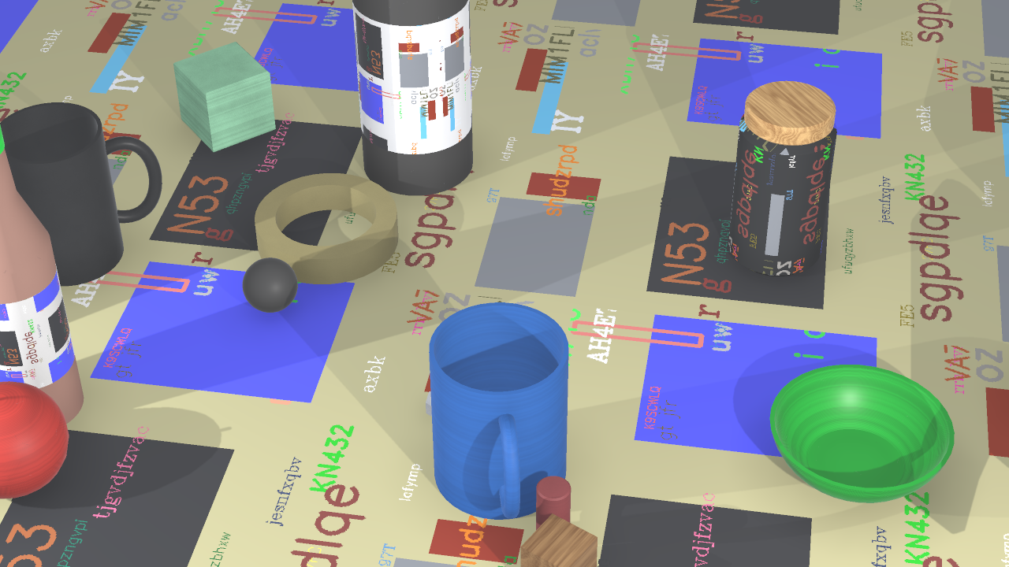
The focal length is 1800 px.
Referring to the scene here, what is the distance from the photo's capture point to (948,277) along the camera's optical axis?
133.8 cm

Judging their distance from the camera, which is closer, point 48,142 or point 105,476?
point 105,476

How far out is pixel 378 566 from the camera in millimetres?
1123

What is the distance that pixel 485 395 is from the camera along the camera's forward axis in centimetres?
108.5

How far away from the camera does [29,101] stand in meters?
1.53

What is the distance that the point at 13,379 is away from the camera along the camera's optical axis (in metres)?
1.18

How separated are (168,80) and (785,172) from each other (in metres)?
0.57

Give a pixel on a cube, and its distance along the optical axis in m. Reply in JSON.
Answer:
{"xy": [225, 96], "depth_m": 1.442}

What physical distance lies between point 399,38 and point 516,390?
355 mm

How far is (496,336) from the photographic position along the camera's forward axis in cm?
116.5

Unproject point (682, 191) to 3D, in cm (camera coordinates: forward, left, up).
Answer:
(142.2, -14.0, 7.2)

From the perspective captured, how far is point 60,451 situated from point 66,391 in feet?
0.23

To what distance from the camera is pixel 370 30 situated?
1337 mm

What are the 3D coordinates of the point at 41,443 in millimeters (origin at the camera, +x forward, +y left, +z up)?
(1136, 292, -101)

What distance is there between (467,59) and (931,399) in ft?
1.44

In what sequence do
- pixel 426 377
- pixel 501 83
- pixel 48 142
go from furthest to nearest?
pixel 501 83 > pixel 48 142 > pixel 426 377

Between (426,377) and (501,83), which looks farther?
(501,83)

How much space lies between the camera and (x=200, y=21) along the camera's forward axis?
1.62 metres
